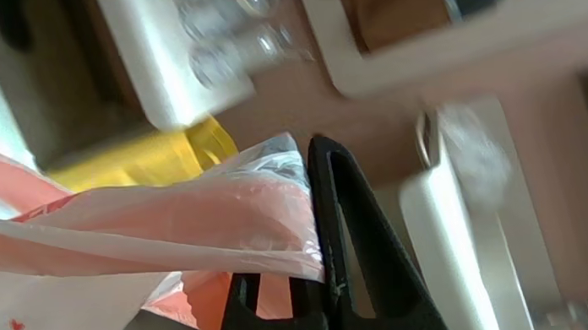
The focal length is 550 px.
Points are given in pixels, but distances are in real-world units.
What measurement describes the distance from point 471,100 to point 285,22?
1.345 feet

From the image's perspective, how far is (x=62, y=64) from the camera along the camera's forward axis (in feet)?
4.200

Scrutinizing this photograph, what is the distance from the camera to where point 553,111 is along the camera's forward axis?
1132mm

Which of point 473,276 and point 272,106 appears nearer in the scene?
point 473,276

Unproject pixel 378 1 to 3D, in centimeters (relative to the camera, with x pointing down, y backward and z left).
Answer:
(-32.7, -112.6, -16.2)

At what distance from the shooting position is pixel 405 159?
1.197 m

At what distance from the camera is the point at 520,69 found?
112.2cm

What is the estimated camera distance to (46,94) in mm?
1225

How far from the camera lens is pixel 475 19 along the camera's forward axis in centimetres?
111.1

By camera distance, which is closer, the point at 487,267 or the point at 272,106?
the point at 487,267

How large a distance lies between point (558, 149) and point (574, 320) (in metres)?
0.368

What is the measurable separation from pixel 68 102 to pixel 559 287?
3.849 feet

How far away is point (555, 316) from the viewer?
1209 millimetres

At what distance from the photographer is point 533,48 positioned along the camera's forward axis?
43.67 inches

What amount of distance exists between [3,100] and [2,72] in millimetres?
64

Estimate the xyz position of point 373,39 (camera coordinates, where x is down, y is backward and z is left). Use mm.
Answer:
(-256, -1146, -156)

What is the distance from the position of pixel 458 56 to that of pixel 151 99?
61.2 cm

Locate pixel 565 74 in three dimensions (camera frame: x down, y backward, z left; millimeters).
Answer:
(-174, -1111, -519)

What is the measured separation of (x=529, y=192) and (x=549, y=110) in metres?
0.172

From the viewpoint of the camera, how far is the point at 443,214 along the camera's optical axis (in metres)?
0.779
